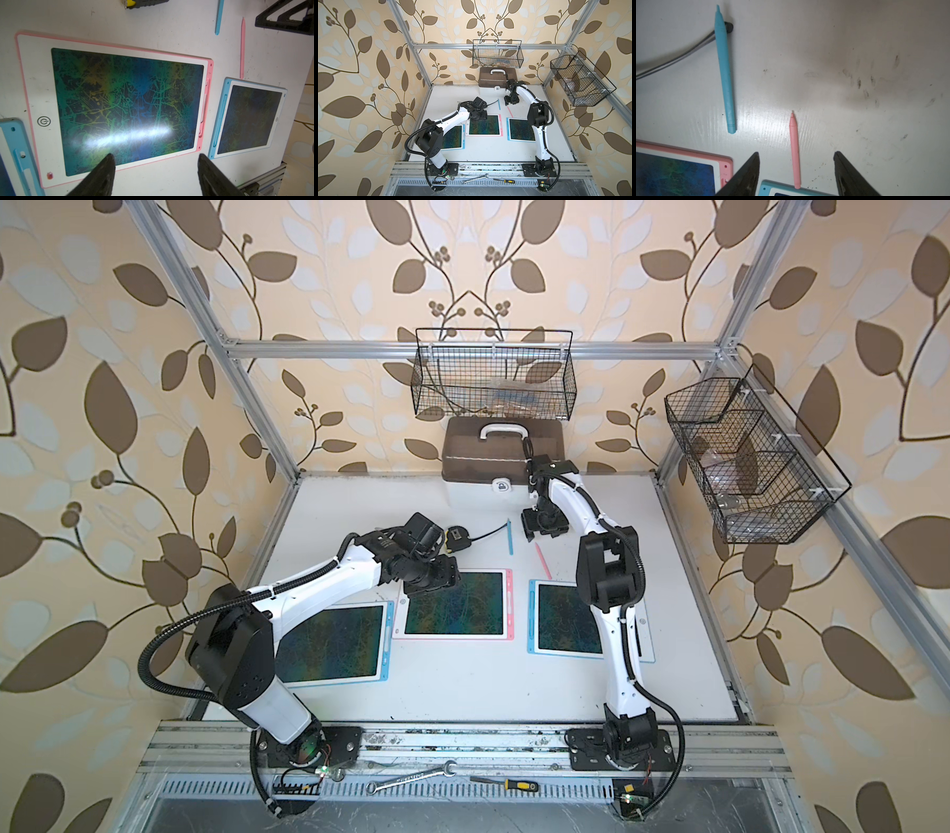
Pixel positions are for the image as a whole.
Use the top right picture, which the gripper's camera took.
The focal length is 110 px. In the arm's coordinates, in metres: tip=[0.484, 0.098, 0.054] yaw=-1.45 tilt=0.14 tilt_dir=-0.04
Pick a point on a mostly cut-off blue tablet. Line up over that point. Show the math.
Mostly cut-off blue tablet: at (767, 185)
Spot straight below the gripper: (794, 130)
Error right in the image ≈ -0.038 m
Error up in the image ≈ -0.088 m
Image right, in the arm's axes = (cos(yaw), sin(yaw)) = (cos(-1.45), sin(-1.45)) = (0.121, -0.993)
Image up, in the arm's axes = (-sin(yaw), cos(yaw)) = (0.993, 0.121)
Move = error right × image right + error up × image up = -0.038 × (0.121, -0.993) + (-0.088) × (0.993, 0.121) = (-0.092, 0.027) m
Target = tip + move = (0.484, 0.098) + (-0.092, 0.027) = (0.392, 0.125) m
Distance to move = √((-0.092)² + 0.027²) = 0.096 m
Lined up already (within 0.02 m)? 0.096 ≥ 0.02, so no
